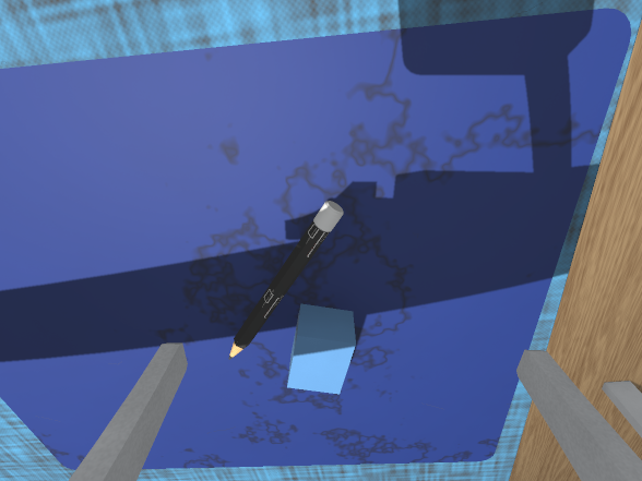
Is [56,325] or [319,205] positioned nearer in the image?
[319,205]

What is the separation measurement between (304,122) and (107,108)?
8.8 centimetres

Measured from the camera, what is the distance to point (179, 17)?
125 mm

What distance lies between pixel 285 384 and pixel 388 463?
0.137 m

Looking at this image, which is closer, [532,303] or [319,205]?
[319,205]

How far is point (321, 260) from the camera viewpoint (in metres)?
0.182

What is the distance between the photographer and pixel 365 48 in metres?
0.129

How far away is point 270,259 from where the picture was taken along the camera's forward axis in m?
0.183

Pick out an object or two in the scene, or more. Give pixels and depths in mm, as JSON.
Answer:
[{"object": "pencil", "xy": [287, 274], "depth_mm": 175}, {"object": "block", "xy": [321, 349], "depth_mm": 182}]

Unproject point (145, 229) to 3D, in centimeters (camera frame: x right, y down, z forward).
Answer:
(-9.5, -0.6, 17.4)

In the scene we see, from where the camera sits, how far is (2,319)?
0.210 meters

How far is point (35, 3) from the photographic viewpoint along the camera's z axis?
4.88 inches

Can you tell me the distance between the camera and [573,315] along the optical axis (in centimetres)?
100.9

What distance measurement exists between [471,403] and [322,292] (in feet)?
0.503

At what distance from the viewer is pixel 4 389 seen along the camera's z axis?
24.8cm

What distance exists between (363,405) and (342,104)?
0.217m

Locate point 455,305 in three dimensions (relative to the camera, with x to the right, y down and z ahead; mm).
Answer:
(82, 40, 197)
